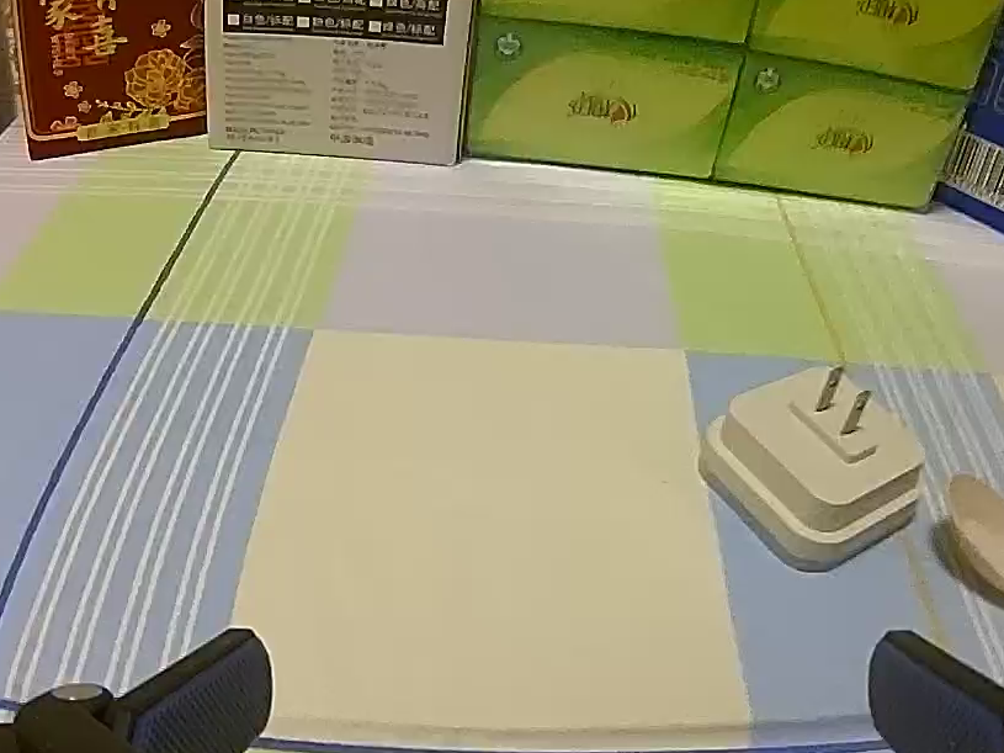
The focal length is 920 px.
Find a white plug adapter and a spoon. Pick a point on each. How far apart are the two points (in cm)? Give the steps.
White plug adapter: pixel (819, 468), depth ≈ 28.6 cm
Spoon: pixel (997, 541), depth ≈ 29.0 cm
Gap in the image plane ≈ 7.2 cm
Depth gap = 29.0 - 28.6 = 0.4 cm
Straight-line distance = √(gap in the image plane² + depth gap²) = √(7.2² + 0.4²) = 7.2 cm
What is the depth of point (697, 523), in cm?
30.1
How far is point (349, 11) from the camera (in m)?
0.398
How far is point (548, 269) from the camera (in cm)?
39.9
